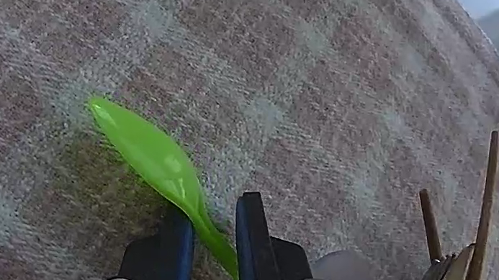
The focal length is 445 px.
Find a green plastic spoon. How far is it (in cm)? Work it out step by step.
Position in the image: (150, 153)
Edge pixels: (158, 194), (192, 162)
Span in pixels = √((192 - 158)² + (194 - 162)²) = 47 px
Actual span ≈ 1.2 cm
Depth = focal length × actual span / span in pixels = 445 × 1.2 / 47 = 11.4 cm
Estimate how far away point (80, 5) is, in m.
0.130
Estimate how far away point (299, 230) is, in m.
0.141
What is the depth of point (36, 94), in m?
0.117
